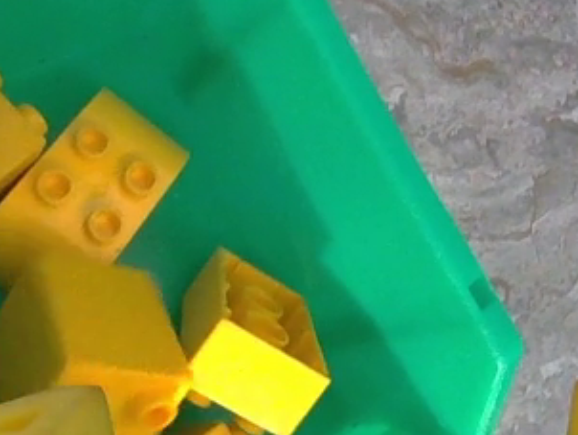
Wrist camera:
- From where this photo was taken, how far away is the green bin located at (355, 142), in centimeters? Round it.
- approx. 18 centimeters
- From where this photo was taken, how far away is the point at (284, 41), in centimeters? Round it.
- approx. 19 centimeters
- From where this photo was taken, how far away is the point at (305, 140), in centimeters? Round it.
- approx. 20 centimeters
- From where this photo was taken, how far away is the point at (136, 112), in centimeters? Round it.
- approx. 21 centimeters
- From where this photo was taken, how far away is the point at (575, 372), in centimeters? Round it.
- approx. 29 centimeters
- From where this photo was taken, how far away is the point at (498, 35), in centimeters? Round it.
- approx. 32 centimeters
